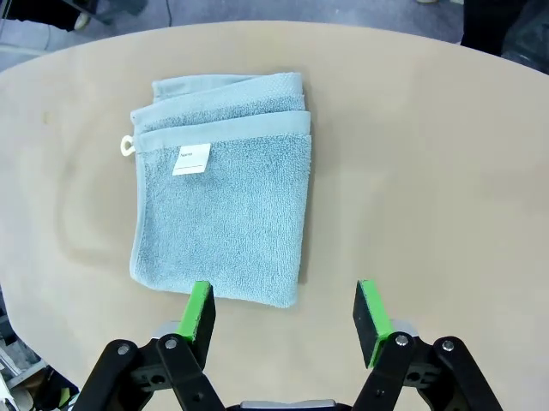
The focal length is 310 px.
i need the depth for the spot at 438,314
24.5 centimetres

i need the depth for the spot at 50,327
44.4 centimetres

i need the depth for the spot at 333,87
24.2 centimetres

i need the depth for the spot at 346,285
26.6 centimetres

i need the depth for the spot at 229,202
28.4 centimetres

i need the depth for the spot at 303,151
25.4 centimetres

